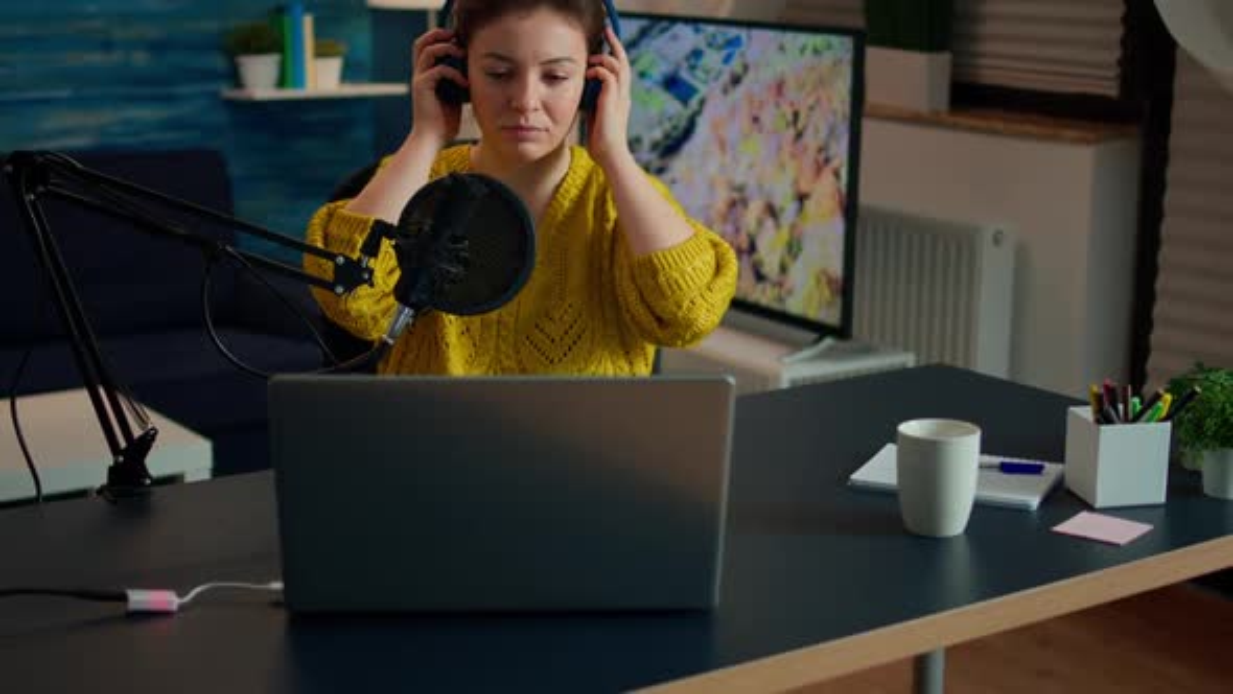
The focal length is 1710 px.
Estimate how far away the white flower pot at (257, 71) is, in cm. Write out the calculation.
Opposite edges: (234, 60), (281, 60)
Real size parallel to the image plane: about 13.0 cm
Size in pixels = 281 - 234 = 47 px
Distance = focal length * real size / size in pixels = 1710 * 13.0 / 47 = 473.0 cm
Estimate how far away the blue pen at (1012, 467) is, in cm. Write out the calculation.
Opposite edges: (980, 466), (1045, 468)
Real size parallel to the image plane: about 7.0 cm
Size in pixels = sqrt((1045 - 980)^2 + (468 - 466)^2) = 65 px
Distance = focal length * real size / size in pixels = 1710 * 7.0 / 65 = 184.2 cm
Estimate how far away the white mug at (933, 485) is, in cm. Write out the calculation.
Opposite edges: (938, 418), (938, 537)
Real size parallel to the image plane: about 11.4 cm
Size in pixels = 537 - 418 = 119 px
Distance = focal length * real size / size in pixels = 1710 * 11.4 / 119 = 163.8 cm
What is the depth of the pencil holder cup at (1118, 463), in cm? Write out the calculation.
Opposite edges: (1064, 457), (1170, 457)
Real size parallel to the image plane: about 10.8 cm
Size in pixels = 1170 - 1064 = 106 px
Distance = focal length * real size / size in pixels = 1710 * 10.8 / 106 = 174.2 cm
